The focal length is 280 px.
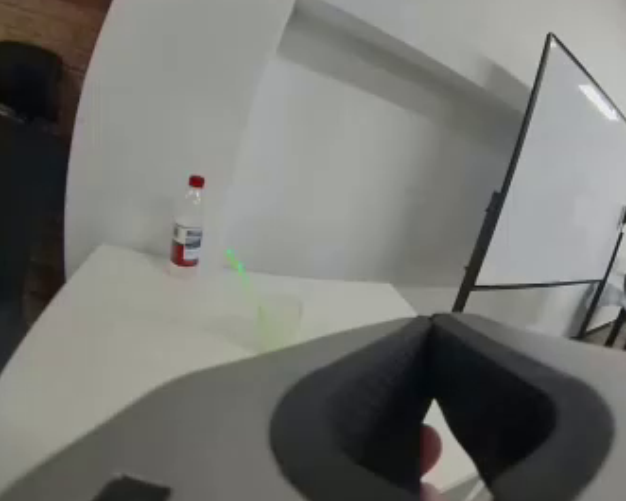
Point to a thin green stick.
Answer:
[237, 267]

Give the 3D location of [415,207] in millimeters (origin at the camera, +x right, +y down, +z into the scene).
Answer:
(360, -149, 971)

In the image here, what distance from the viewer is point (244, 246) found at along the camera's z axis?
0.925m

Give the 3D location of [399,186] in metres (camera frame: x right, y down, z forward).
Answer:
(0.291, -0.216, 0.928)

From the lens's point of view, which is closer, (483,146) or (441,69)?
(441,69)

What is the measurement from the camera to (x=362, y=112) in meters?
0.804

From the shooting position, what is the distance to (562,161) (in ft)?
2.195

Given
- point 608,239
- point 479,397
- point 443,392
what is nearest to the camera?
point 479,397

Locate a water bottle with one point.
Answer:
(190, 220)

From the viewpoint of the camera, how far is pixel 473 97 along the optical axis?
80.2 centimetres

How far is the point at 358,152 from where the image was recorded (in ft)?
2.812

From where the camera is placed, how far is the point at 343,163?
2.838 feet

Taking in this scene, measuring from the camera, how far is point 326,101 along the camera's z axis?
77.8cm

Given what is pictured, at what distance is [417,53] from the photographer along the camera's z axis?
2.092 feet

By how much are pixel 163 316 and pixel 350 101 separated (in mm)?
723

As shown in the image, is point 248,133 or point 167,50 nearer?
point 167,50

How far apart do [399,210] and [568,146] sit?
64.9cm

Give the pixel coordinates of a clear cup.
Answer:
(260, 310)

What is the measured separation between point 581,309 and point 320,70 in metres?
2.431

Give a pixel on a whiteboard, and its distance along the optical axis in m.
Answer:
(566, 182), 0.707 m

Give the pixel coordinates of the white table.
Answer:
(82,352)

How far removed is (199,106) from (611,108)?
1433mm
